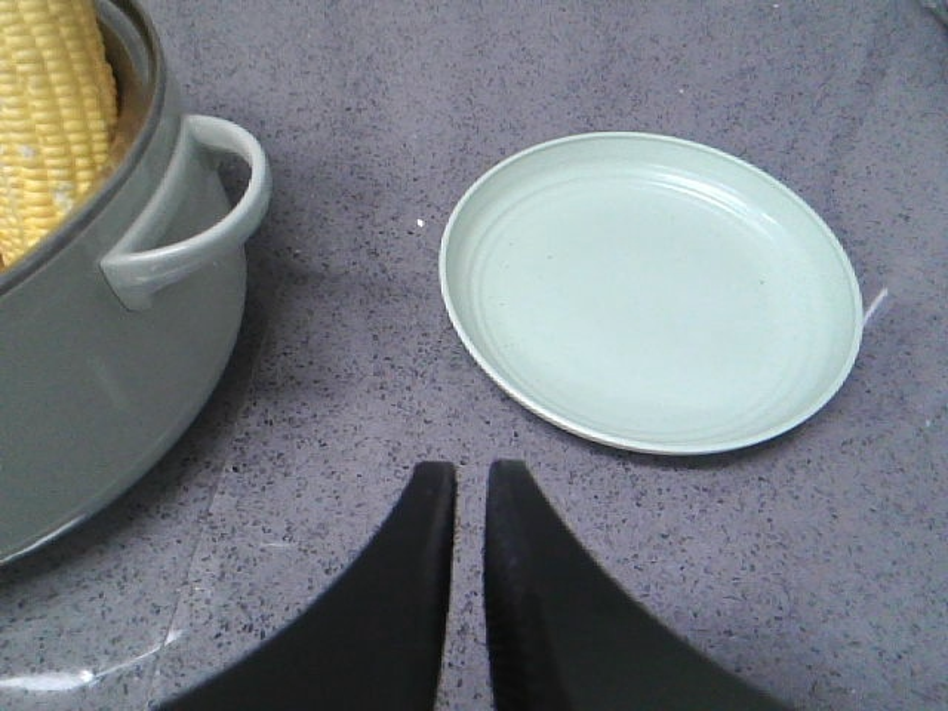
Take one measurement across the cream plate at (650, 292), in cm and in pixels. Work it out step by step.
Actual size ≈ 19.3 cm
Endpoints: (440, 263), (861, 323)
Size in pixels = √((861 - 440)² + (323 - 263)²) = 425 px
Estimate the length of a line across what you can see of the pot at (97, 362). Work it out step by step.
Actual size ≈ 16.3 cm
Endpoints: (31, 549), (186, 114)
Size in pixels = √((186 - 31)² + (549 - 114)²) = 462 px
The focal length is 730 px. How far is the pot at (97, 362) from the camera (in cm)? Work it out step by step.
Depth = focal length · actual size / size in pixels = 730 · 16.3 / 462 = 25.8 cm
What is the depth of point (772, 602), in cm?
28.8
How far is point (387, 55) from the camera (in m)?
0.50
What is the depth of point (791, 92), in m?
0.48
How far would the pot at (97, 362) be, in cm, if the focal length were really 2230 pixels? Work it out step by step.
Depth = focal length · actual size / size in pixels = 2230 · 16.3 / 462 = 78.7 cm
